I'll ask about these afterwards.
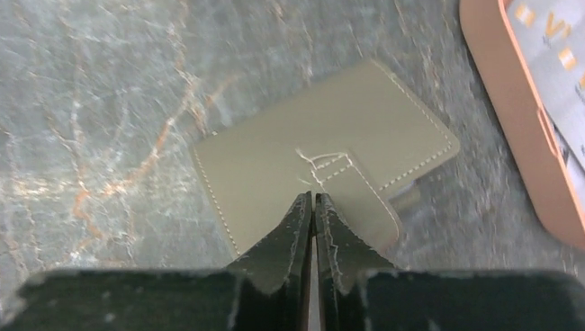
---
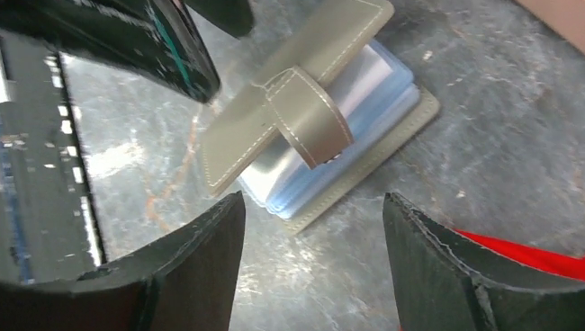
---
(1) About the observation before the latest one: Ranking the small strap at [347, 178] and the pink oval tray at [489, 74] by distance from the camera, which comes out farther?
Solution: The pink oval tray.
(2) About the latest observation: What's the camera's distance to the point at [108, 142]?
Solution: 26.0 centimetres.
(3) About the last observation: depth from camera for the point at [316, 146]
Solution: 14.2 centimetres.
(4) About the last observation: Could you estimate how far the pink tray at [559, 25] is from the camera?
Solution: 16.1 centimetres.
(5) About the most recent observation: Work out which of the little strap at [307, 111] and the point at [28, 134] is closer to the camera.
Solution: The little strap at [307, 111].
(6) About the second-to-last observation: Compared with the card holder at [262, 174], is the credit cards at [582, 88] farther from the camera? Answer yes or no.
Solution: Yes.
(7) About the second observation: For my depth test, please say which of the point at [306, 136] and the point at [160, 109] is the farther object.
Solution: The point at [160, 109].
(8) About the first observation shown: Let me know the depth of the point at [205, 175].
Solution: 18.2 centimetres.
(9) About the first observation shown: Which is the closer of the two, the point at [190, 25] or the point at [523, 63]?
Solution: The point at [523, 63].
